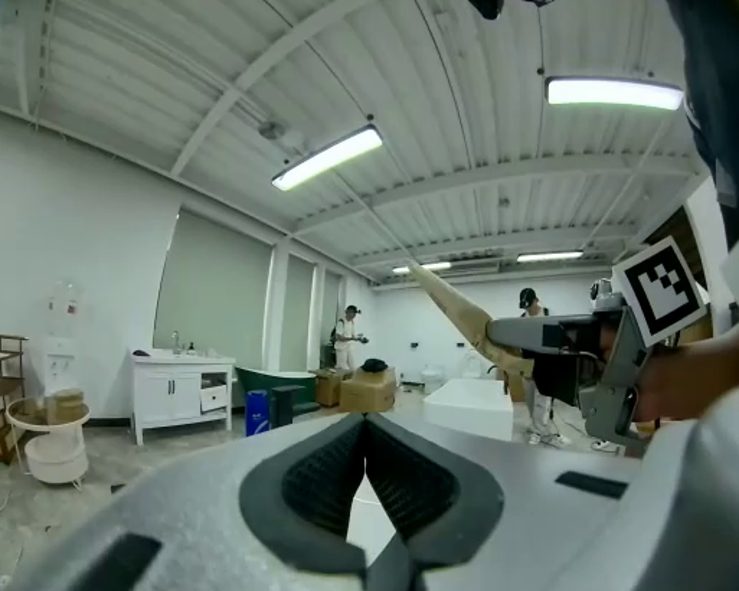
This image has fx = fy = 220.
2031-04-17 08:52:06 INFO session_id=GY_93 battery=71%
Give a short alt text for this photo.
Gripper's view of a bright, white-walled workshop with people
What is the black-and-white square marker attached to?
A grey mechanical device held at the right
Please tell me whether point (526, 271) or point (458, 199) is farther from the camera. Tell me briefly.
Point (526, 271), I'd say.
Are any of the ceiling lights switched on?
Yes, the ceiling lights are on.
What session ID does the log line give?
The log line gives the session ID as GY_93.
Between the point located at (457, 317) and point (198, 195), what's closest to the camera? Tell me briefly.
The nearer one is the point located at (457, 317).
